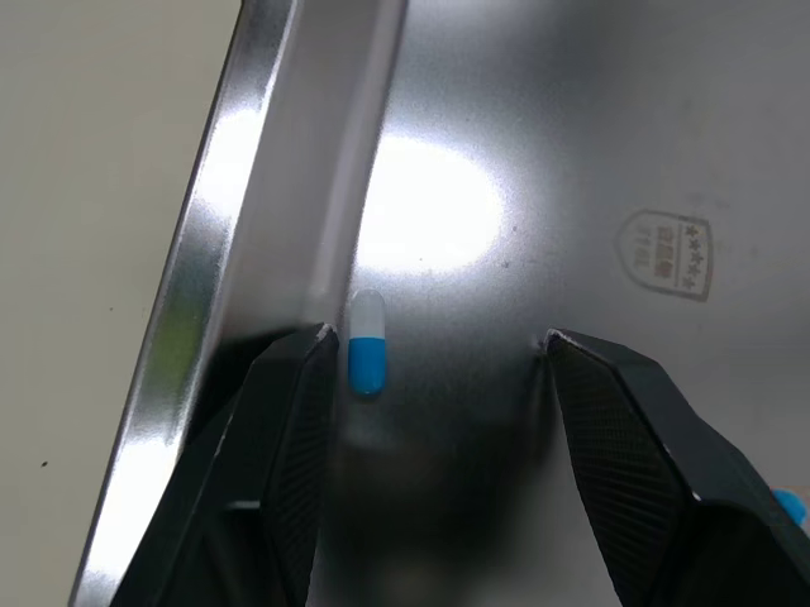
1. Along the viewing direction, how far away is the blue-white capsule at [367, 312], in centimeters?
~10.5 centimeters
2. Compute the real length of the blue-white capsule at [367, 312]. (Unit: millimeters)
~23 millimeters
